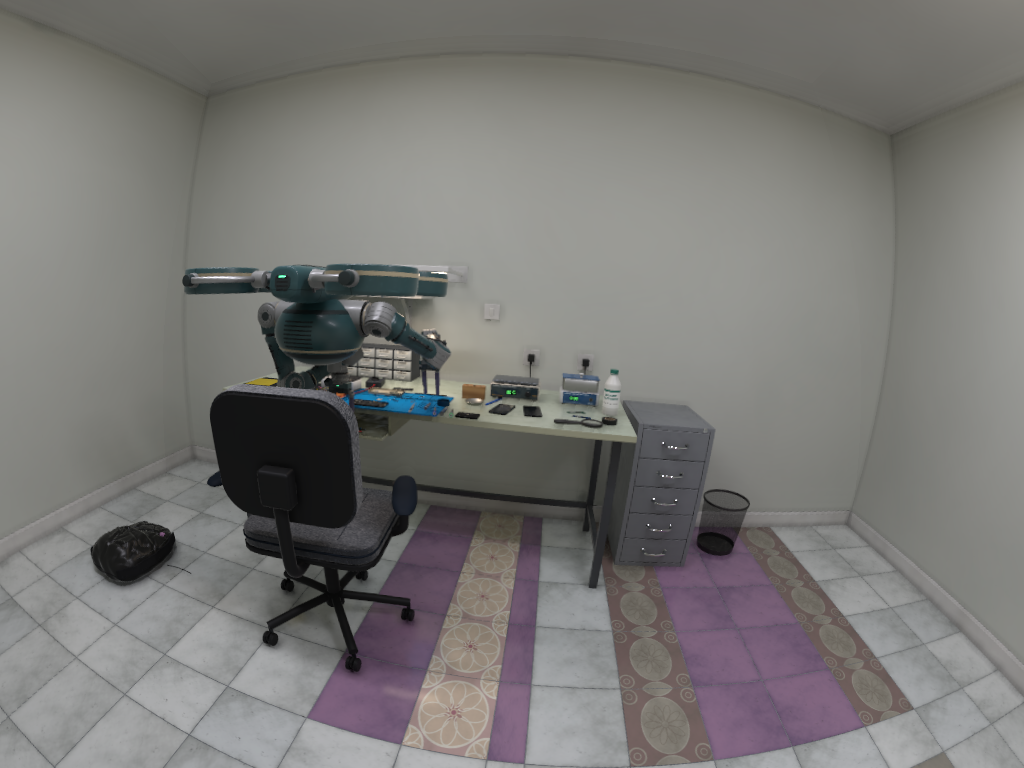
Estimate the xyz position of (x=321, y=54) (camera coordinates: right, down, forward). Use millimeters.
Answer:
(-1088, -1883, 1889)

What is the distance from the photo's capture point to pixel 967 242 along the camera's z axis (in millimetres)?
1326

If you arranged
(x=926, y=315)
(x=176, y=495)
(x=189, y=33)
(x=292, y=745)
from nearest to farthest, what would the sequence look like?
(x=292, y=745), (x=189, y=33), (x=926, y=315), (x=176, y=495)

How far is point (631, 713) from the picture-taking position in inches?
43.26

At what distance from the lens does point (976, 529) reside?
1.185 m

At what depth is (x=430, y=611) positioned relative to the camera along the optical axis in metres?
1.572

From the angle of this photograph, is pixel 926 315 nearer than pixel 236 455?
No

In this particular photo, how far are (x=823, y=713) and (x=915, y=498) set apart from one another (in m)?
1.469

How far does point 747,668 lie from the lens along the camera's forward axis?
1.242m

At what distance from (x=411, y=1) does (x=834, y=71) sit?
2.110 m

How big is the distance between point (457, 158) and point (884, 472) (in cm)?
308.3

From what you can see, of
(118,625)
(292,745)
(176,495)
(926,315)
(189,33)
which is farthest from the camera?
(176,495)

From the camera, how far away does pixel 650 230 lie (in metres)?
2.113

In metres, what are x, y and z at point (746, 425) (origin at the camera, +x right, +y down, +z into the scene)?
(1.316, 0.233, 2.252)

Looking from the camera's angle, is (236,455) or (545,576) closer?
(236,455)

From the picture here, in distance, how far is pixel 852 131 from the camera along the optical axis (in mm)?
1844

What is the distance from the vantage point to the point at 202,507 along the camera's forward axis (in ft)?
6.647

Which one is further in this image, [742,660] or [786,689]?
[742,660]

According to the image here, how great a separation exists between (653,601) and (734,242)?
71.78 inches

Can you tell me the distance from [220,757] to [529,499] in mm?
1861

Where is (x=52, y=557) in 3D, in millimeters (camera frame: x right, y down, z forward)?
(-2200, 831, 1184)

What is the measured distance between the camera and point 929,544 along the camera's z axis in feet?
4.902

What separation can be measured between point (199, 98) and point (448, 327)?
2.466 m
